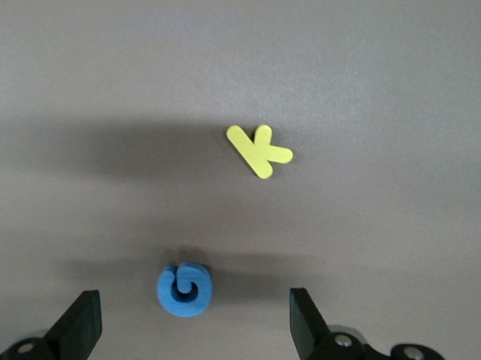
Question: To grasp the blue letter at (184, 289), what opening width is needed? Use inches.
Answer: 1.3 in

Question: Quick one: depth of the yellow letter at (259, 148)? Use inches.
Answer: 6.8 in

